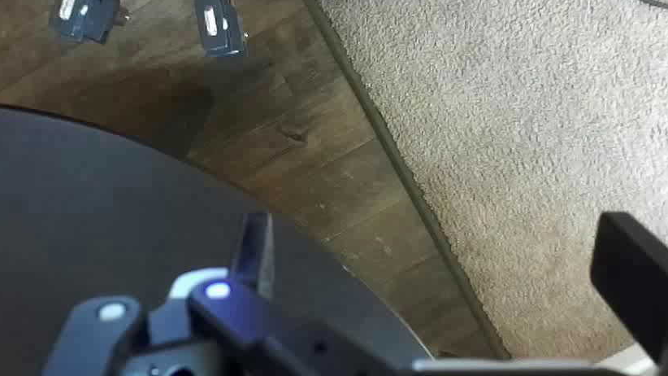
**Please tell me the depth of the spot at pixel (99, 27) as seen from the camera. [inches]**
17.3

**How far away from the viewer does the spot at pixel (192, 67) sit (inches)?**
44.8

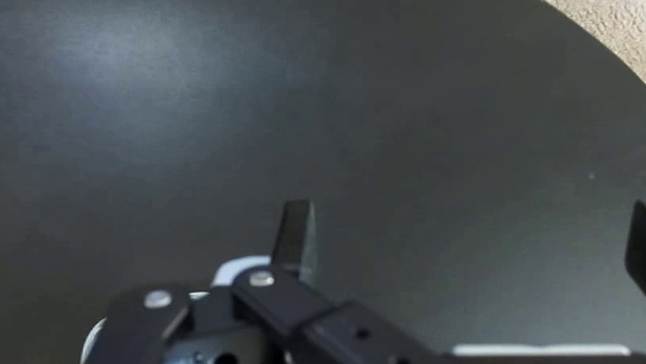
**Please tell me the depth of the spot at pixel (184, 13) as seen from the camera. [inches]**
17.8

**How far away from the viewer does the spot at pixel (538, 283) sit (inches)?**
19.9

